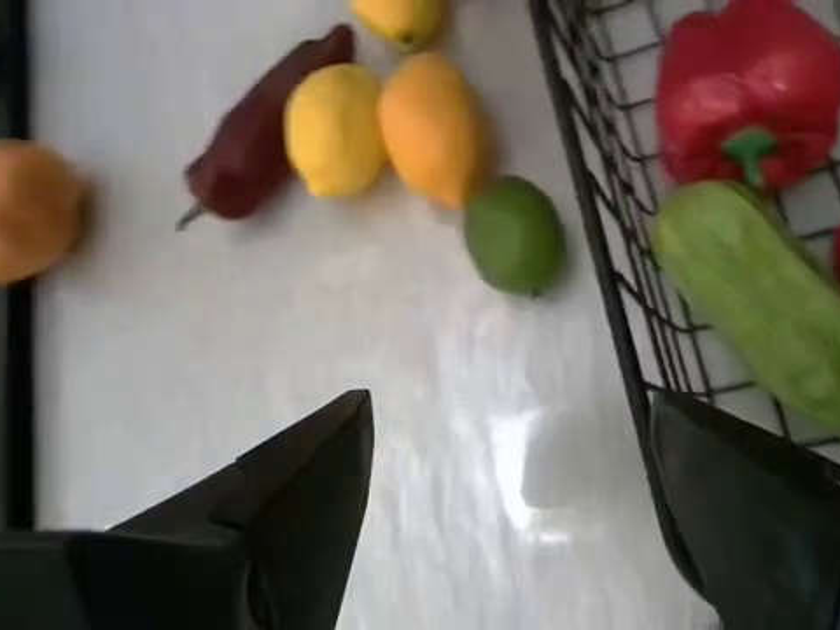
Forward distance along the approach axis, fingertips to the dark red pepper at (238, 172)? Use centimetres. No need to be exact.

About 21 cm.

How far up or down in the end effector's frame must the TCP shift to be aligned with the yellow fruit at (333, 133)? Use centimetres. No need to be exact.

Up 5 cm.

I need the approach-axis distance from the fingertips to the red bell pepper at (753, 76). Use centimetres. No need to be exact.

About 12 cm.

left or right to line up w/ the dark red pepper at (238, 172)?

Left.

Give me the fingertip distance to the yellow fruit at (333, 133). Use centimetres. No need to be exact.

About 21 cm.

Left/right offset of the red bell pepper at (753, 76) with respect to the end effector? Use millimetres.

Right 92 mm.

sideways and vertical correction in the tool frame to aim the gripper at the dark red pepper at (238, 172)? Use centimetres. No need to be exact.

Left 13 cm, then up 3 cm.

